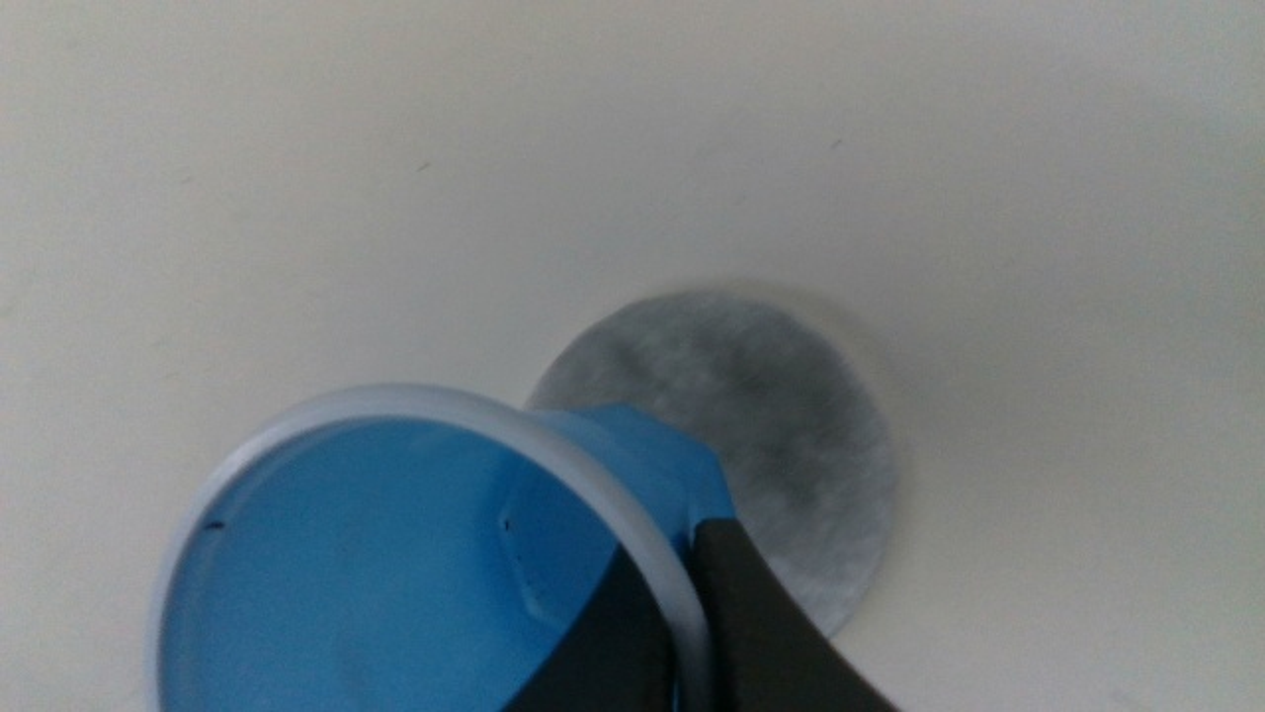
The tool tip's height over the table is 3 inches.
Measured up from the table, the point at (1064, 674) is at 0 inches.
